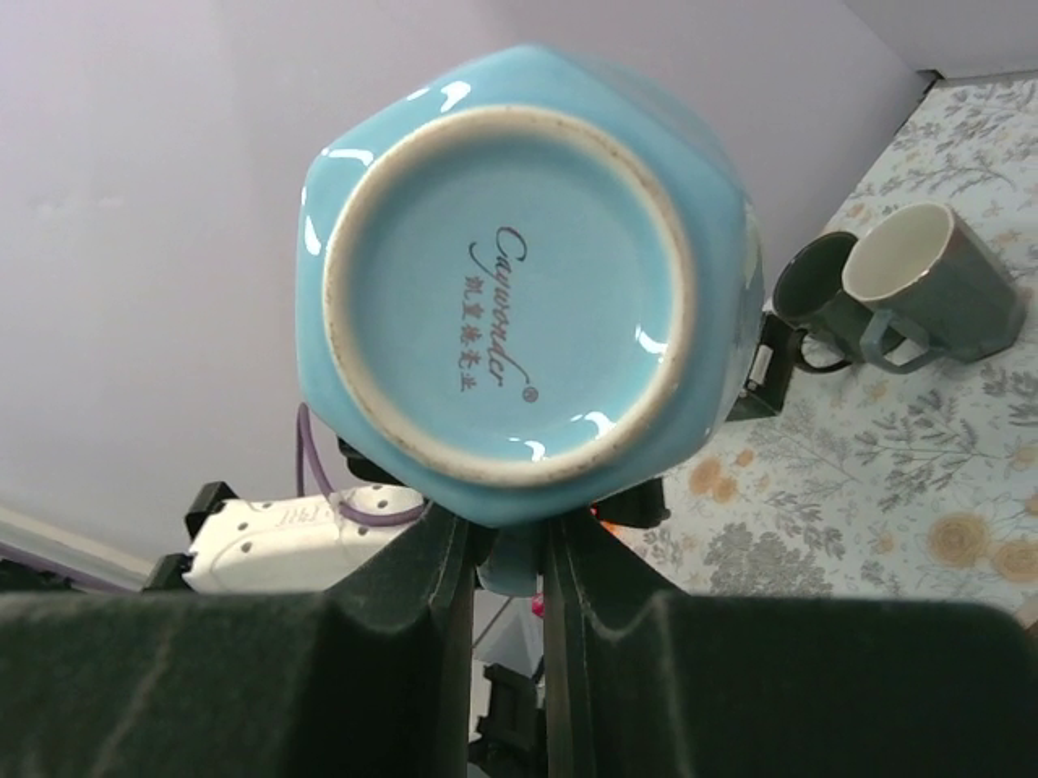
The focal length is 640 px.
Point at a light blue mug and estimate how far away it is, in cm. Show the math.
Location: (531, 290)
Edge pixels: (305, 396), (737, 180)
Apparent size = √((737 − 305)² + (396 − 180)²) = 483 px
Real size ≈ 6.6 cm
Depth = focal length × real size ÷ apparent size = 640 × 6.6 ÷ 483 = 8.7 cm
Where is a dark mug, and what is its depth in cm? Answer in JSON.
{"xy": [813, 303], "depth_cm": 56.3}
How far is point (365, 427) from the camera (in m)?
0.088
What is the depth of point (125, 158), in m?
0.653
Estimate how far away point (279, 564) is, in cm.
40.3
